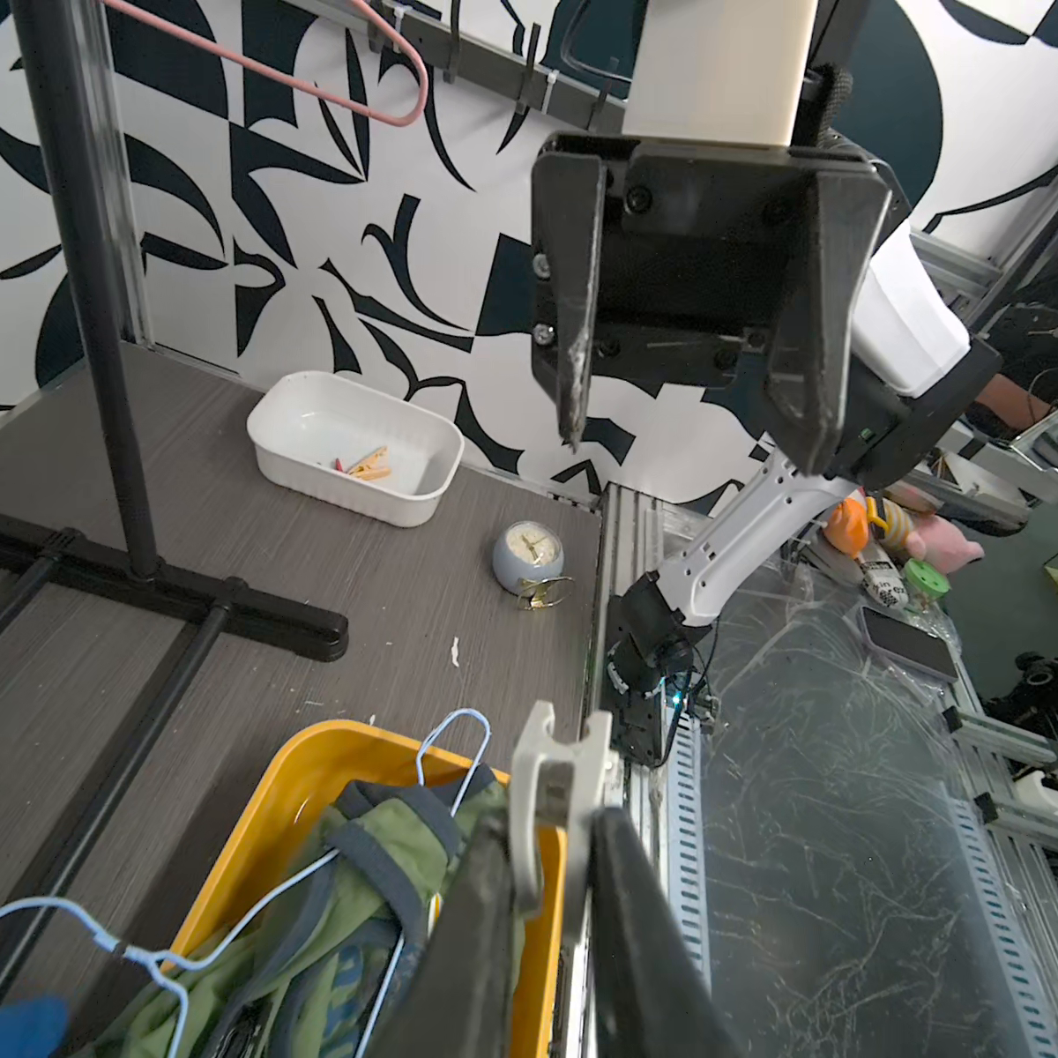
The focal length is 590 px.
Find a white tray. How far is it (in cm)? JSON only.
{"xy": [318, 420], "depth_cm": 80.4}
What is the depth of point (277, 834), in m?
0.473
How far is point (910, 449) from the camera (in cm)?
45.5
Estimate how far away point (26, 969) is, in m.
0.392
